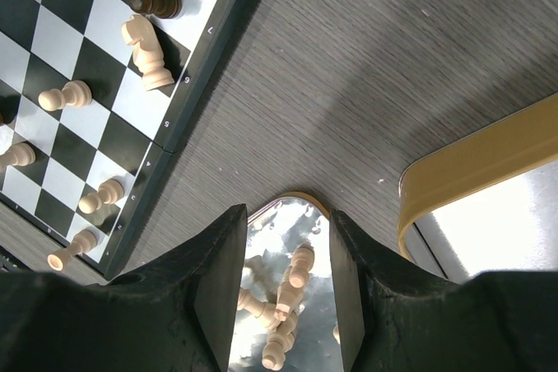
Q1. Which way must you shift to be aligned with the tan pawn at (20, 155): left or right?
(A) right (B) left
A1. (B)

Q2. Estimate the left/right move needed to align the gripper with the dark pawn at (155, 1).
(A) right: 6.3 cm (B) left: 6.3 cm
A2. (B)

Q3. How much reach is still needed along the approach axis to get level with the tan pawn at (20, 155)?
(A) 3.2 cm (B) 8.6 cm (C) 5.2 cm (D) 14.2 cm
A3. (B)

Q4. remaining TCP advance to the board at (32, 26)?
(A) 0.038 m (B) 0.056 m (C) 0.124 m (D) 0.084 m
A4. (C)

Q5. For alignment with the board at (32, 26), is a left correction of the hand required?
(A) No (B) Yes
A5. (B)

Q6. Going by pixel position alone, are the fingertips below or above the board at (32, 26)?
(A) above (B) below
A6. (B)

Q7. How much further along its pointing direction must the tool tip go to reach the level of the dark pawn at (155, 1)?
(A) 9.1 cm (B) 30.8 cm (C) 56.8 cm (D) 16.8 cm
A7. (A)

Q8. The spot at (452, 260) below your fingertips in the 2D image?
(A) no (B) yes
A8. (B)

